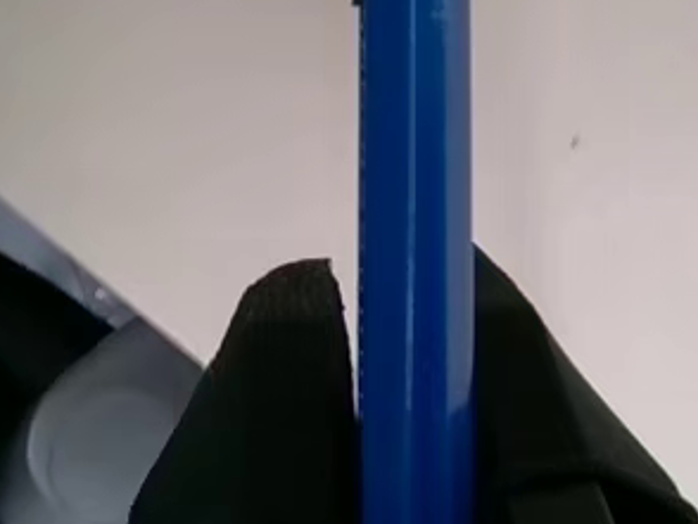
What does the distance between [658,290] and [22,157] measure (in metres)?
0.143

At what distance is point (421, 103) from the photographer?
6.3cm

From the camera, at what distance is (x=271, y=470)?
0.064 meters

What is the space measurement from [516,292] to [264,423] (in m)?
0.025

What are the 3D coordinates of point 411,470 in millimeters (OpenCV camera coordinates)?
(4, 13, 61)

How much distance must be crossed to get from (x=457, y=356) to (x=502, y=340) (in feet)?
0.042

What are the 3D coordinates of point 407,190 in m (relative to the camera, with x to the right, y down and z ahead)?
(0.004, -0.005, 0.062)

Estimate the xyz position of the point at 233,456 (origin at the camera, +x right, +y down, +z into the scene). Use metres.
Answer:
(-0.008, 0.013, 0.064)

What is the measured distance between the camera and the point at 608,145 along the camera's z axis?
0.175 meters

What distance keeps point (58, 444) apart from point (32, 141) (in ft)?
0.582

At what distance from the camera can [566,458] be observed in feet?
0.211

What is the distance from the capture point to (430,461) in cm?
6.2

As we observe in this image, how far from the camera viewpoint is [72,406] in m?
0.365

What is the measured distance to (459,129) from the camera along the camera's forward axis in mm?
64

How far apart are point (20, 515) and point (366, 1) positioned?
1.101ft

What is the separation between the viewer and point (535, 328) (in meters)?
0.076

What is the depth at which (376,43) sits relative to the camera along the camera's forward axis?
0.065 m
